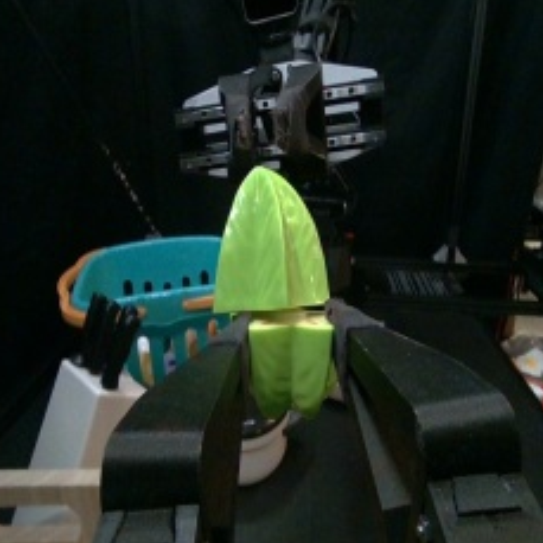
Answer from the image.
Input: What is the direct line distance between the point at x=508, y=193 and the point at x=117, y=465, in m?
Output: Roughly 0.841 m
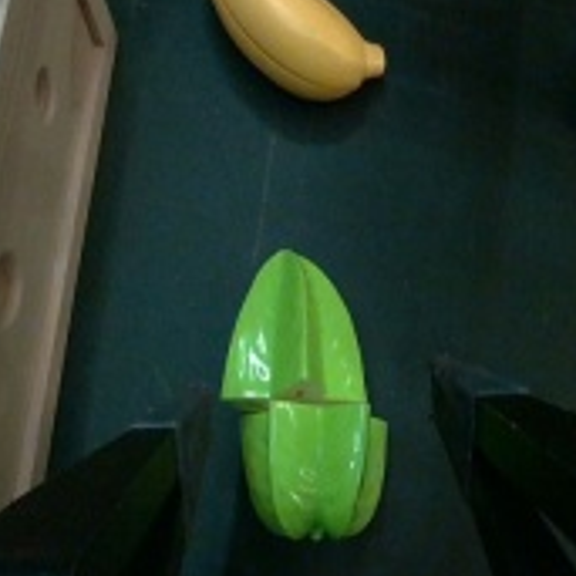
Input: What is the direct line distance between the point at x=395, y=416 and the point at x=389, y=92, in m?
Output: Roughly 0.105 m
